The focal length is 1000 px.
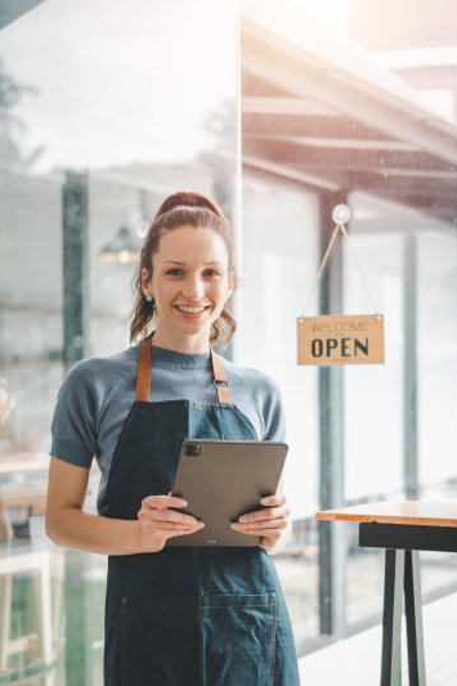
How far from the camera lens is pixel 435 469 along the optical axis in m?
3.53

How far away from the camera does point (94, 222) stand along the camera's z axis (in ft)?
10.7

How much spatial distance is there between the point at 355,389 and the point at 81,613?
1.28m

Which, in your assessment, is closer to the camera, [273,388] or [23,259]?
[273,388]

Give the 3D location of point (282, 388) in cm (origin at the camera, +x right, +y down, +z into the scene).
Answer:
(21, 18, 399)

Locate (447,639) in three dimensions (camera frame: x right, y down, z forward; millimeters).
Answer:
(760, 1029, 3472)

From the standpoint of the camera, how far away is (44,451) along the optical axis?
10.1 ft

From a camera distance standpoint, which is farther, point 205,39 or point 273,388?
point 205,39

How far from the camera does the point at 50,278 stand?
313cm

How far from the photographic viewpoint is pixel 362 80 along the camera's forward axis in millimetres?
3685

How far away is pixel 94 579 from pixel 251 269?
1621 millimetres

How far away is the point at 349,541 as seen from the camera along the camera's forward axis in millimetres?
3967

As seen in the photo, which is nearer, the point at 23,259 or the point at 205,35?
the point at 23,259

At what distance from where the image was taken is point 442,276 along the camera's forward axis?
354cm

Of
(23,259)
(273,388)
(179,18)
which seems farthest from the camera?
(179,18)

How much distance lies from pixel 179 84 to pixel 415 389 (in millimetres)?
1372

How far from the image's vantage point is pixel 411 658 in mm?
2998

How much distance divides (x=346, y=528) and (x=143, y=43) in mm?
2000

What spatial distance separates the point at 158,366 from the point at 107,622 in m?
0.45

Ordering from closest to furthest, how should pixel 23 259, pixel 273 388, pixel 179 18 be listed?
pixel 273 388 → pixel 23 259 → pixel 179 18

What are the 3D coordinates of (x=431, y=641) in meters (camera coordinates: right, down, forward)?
(0.71, 1.05, 3.50)

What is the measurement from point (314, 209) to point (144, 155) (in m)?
0.77

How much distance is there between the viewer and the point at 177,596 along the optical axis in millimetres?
1646
